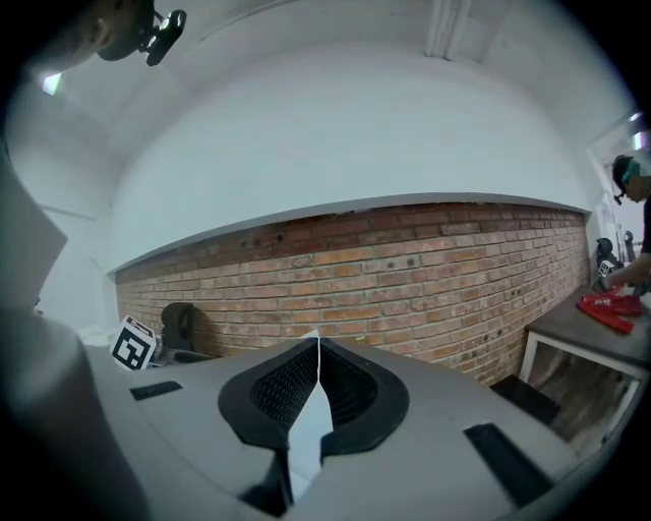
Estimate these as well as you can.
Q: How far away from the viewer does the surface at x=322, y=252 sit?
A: 24.8 inches
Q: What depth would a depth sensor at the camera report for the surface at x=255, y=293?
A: 26.1 inches
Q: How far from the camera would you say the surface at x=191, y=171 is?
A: 23.4 inches
